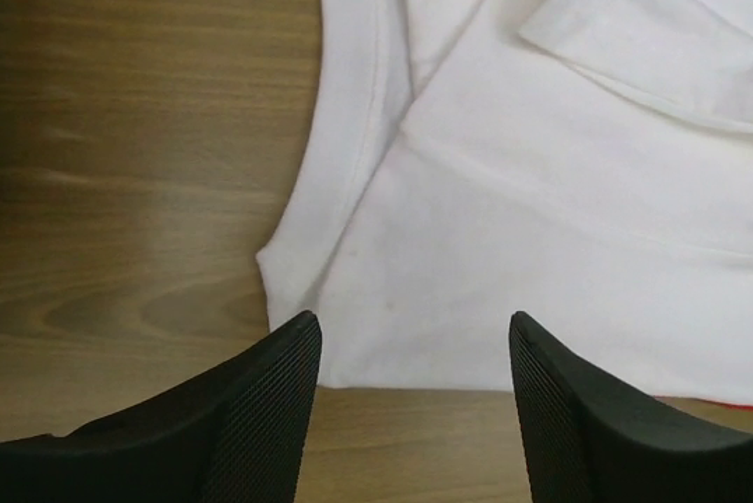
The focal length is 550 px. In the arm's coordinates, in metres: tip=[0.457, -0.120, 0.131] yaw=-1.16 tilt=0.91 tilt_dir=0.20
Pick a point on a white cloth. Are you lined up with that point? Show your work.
White cloth: pixel (629, 161)
Spot straight below the gripper: (362, 299)
Error right in the picture ≈ 0.139 m
Error up in the picture ≈ 0.069 m
Picture right, in the arm's axes = (cos(yaw), sin(yaw)) = (cos(-1.16), sin(-1.16)) = (0.399, -0.917)
Picture up, in the arm's axes = (-sin(yaw), cos(yaw)) = (0.917, 0.399)
Move = error right × picture right + error up × picture up = 0.139 × (0.399, -0.917) + 0.069 × (0.917, 0.399) = (0.119, -0.100) m
New position = tip + move = (0.457, -0.120) + (0.119, -0.100) = (0.576, -0.220) m
Length of the move = √(0.119² + (-0.100)²) = 0.155 m
Lined up (within 0.02 m)? 0.155 ≥ 0.02, so no
